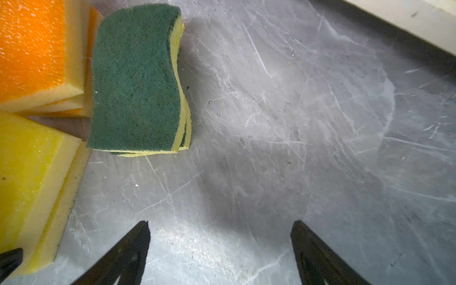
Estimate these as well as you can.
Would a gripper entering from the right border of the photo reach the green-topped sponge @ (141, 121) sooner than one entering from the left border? no
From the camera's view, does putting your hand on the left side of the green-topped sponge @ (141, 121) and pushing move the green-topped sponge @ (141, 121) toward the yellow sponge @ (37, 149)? no
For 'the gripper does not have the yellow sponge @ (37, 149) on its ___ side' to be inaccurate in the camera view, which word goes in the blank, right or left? left
